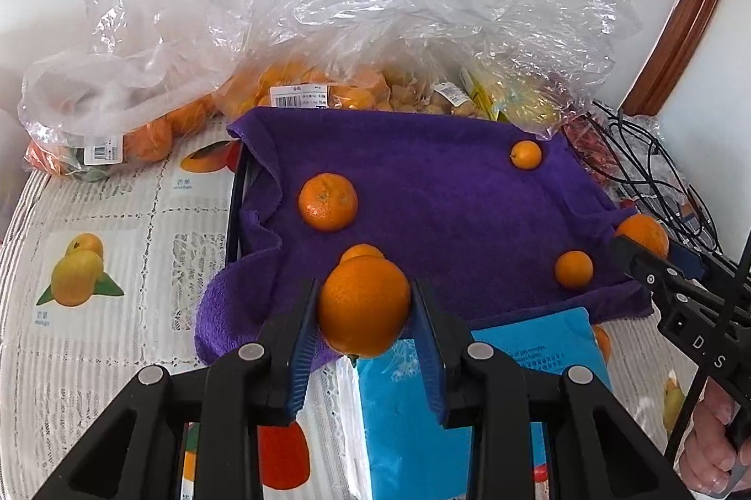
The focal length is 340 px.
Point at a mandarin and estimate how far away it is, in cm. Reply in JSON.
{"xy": [328, 202], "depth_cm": 23.3}
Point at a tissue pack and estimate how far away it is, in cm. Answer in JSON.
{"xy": [416, 442], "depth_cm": 11.8}
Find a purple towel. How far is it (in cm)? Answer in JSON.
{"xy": [441, 198], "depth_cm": 29.4}
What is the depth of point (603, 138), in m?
0.341
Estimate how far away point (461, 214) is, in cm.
28.5
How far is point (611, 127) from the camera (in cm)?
39.9
